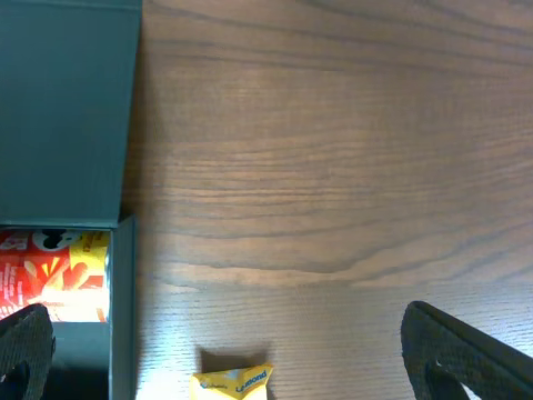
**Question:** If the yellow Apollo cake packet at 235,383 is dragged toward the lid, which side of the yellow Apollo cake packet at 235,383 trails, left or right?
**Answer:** right

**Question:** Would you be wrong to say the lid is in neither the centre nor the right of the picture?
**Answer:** no

